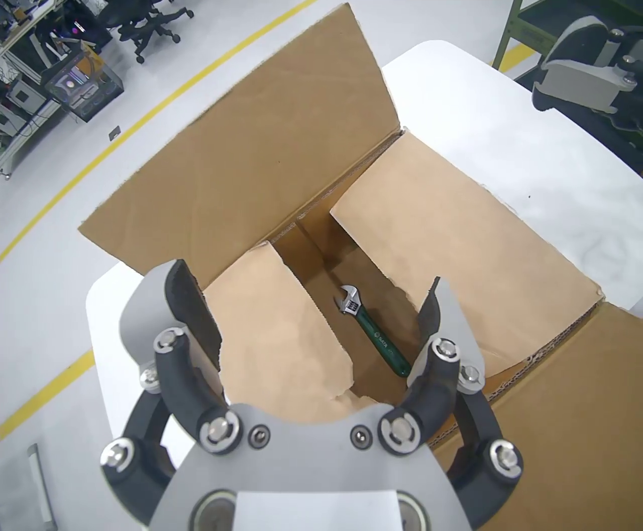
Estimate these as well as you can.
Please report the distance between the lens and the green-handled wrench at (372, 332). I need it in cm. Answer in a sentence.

The green-handled wrench at (372, 332) lies at roughly 34.6 centimetres from the camera.

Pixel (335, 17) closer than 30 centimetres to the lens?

Yes

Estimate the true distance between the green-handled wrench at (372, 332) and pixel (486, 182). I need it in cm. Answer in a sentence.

The distance separating the green-handled wrench at (372, 332) and pixel (486, 182) is roughly 30.0 centimetres.

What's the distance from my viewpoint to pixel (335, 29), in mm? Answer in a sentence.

Pixel (335, 29) has a depth from the camera of 195 millimetres.

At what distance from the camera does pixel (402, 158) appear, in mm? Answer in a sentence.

The depth of pixel (402, 158) is 247 millimetres.

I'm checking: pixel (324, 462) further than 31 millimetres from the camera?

Yes

